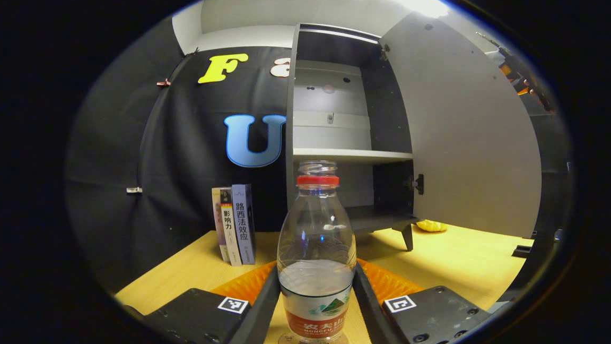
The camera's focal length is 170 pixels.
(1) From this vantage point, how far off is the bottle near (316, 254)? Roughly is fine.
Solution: Close to 0.10 m.
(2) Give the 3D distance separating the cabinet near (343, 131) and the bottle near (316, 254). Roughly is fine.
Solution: About 0.66 m.
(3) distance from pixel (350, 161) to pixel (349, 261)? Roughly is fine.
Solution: Around 0.45 m, point to point.
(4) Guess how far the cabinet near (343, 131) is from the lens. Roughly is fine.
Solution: 0.69 m, roughly.
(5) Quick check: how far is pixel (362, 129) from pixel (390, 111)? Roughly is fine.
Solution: That's roughly 0.19 m.
